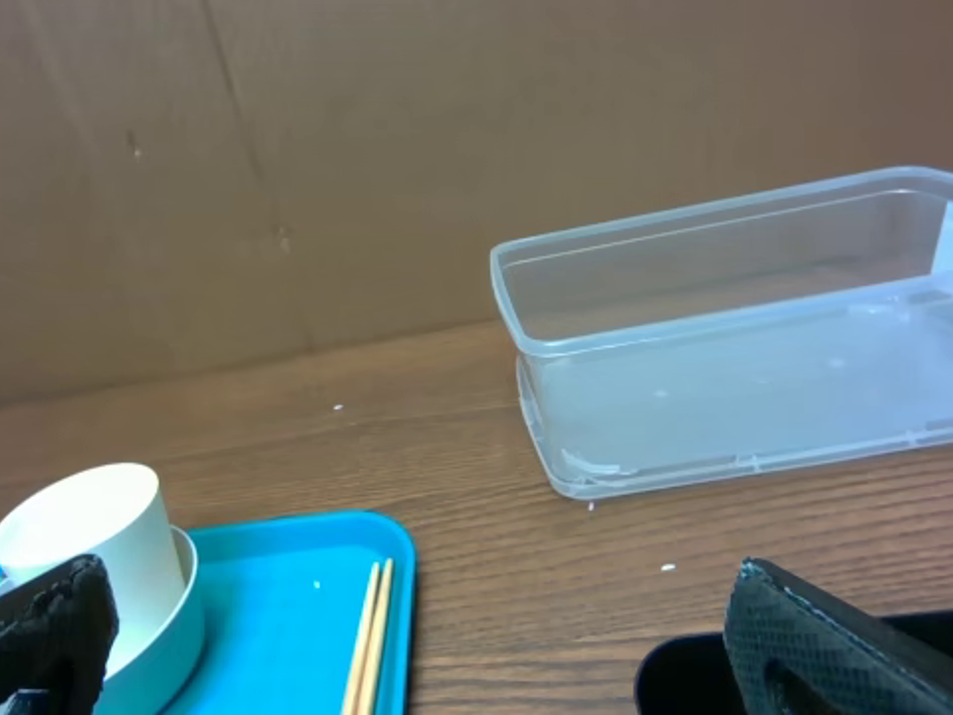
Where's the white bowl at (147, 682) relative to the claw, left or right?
left
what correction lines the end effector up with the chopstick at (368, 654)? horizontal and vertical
2.4 centimetres to the left, then 18.1 centimetres down
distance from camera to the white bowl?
approx. 28.7 centimetres
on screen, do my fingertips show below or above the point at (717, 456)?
below
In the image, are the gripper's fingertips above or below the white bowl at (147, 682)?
above
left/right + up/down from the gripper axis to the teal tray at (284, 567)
7.8 centimetres to the left, then 19.6 centimetres down
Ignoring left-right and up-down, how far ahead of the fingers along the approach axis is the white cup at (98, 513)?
approx. 17.9 centimetres
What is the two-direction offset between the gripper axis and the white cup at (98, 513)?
15.7 centimetres to the left, then 12.9 centimetres down
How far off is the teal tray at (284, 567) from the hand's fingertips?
approx. 30.2 centimetres
